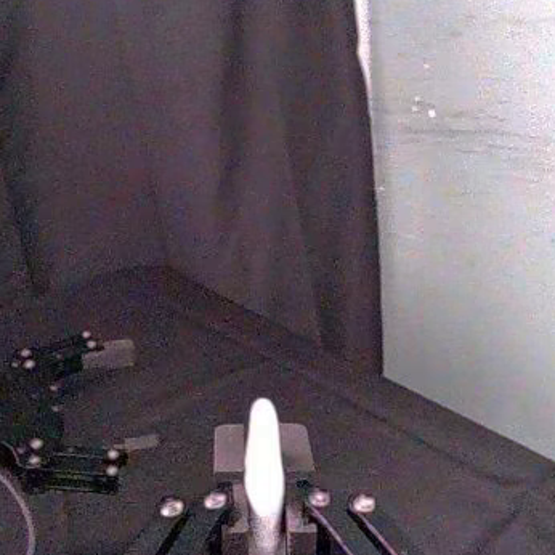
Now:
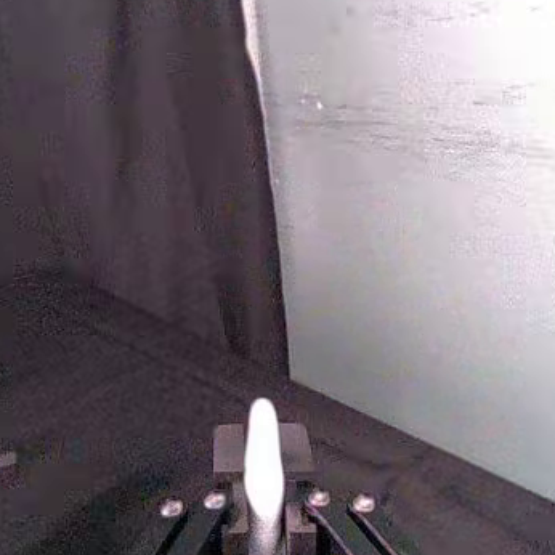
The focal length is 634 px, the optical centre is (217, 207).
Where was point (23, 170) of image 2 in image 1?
[134, 167]
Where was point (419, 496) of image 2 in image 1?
[553, 513]
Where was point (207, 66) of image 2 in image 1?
[318, 70]
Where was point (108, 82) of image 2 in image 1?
[219, 84]
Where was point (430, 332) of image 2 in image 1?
[540, 349]
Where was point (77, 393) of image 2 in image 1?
[192, 385]
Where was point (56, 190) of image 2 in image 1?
[164, 187]
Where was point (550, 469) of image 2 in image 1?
out of view
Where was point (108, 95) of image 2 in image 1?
[219, 96]
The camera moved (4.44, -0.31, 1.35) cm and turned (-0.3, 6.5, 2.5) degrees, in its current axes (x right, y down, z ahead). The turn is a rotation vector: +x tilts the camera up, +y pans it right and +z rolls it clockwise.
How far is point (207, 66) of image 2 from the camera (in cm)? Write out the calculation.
Same point in image 1: (318, 70)
Lens distortion: small
Corrected for the turn = (318, 70) rotated by (0.3, -6.5, -2.5) degrees = (239, 65)
Shift in x = 239 - 207 = 32 px
Pixels from centre = 239 - 217 = 22 px
Depth = (focal length * move right - pixels from centre * move ahead) / shift = (634 * 4.44 - 22 * 1.35) / 32 = (2814.96 - 29.7) / 32 = 2785.26 / 32 = 87.0 cm
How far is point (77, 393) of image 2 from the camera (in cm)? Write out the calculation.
Same point in image 1: (192, 385)
Lens distortion: small
Corrected for the turn = (192, 385) rotated by (0.3, -6.5, -2.5) degrees = (127, 386)
Shift in x = 127 - 77 = 50 px
Pixels from centre = 127 - 217 = -90 px
Depth = (focal length * move right - pixels from centre * move ahead) / shift = (634 * 4.44 - (-90) * 1.35) / 50 = (2814.96 - (-121.5)) / 50 = 2936.46 / 50 = 58.7 cm
